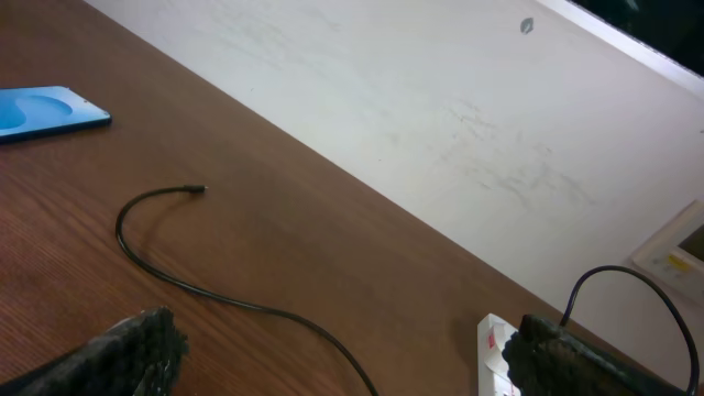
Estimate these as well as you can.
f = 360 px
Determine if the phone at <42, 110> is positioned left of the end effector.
yes
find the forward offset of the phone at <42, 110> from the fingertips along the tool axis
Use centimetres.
29
